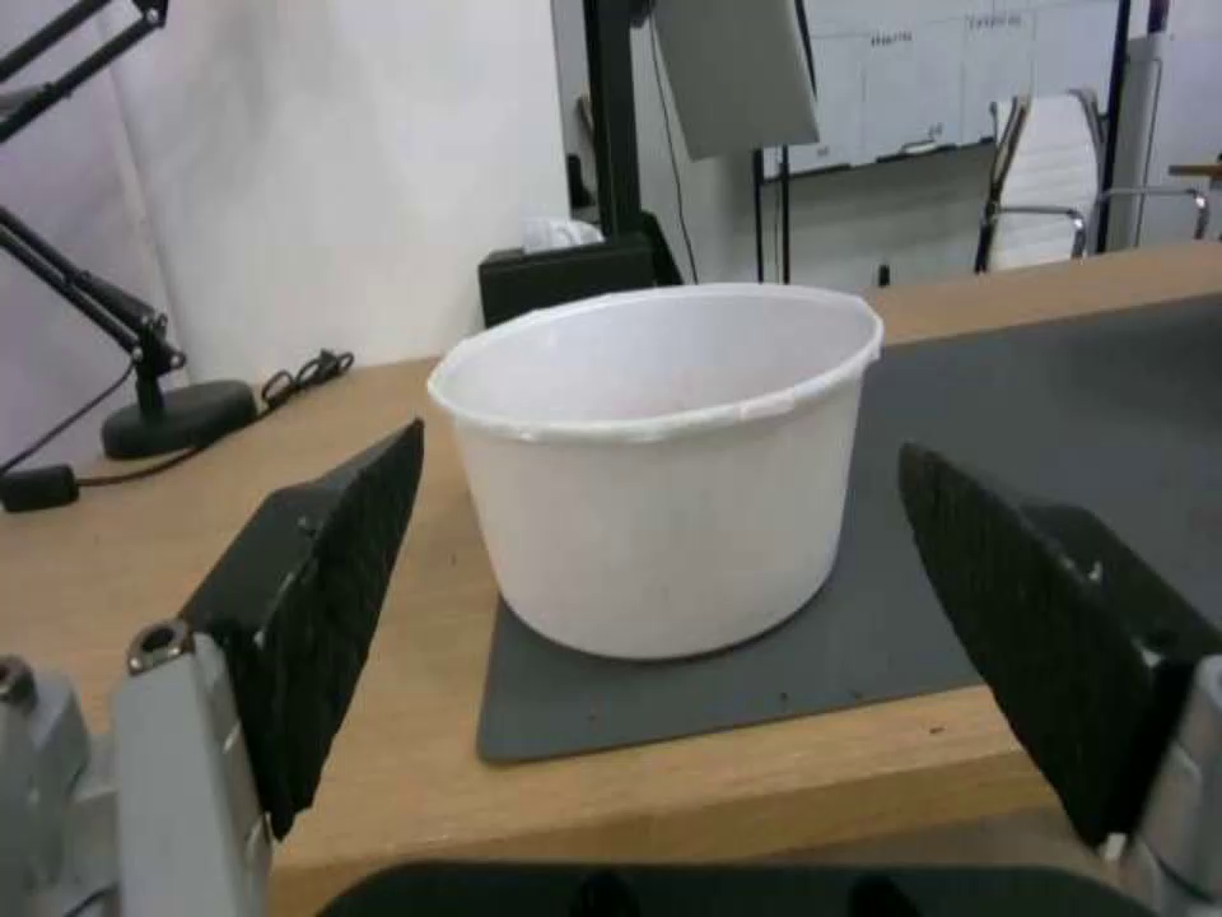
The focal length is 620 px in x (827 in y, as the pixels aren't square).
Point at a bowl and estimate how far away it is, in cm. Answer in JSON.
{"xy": [662, 465], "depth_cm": 22.7}
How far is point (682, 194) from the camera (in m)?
2.987
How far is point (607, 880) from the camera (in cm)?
5.1
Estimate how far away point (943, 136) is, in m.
2.863
